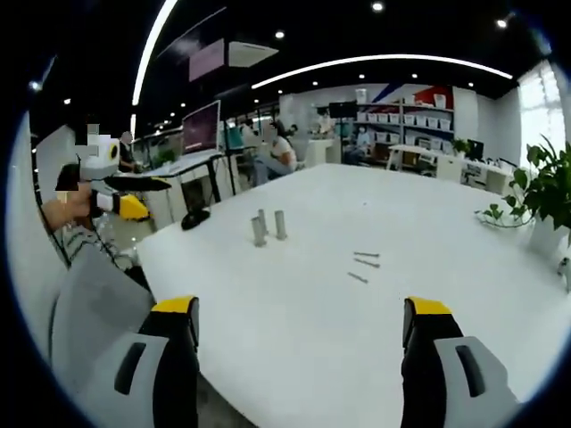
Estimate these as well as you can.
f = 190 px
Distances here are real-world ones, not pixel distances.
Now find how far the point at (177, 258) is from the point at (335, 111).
Roughly 4.07 m
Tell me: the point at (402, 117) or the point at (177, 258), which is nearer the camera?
The point at (177, 258)
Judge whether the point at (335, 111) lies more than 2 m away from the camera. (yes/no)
Yes
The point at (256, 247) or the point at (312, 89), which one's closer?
The point at (256, 247)
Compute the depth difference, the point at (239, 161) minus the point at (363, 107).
Roughly -1.36 m
